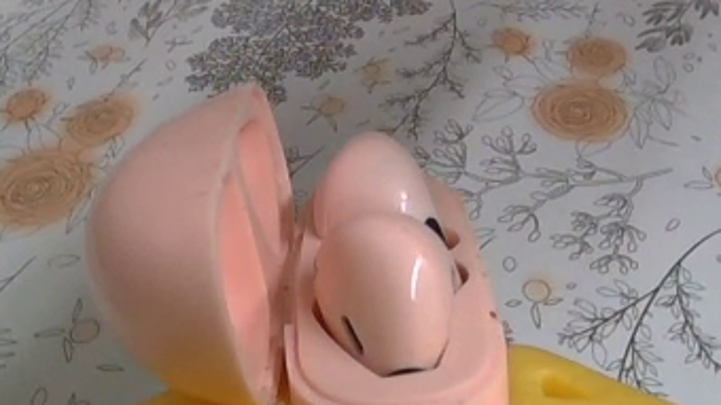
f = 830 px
Q1. A hand reaching in from which edge of the photo is less likely to knock the lid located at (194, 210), left or right? Answer in JSON.
A1. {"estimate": "right"}

Q2. Loading items starting from the right side of the image, is the seated earbud located at (382, 280) loaded before or after the lid? Answer in JSON.
A2. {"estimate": "before"}

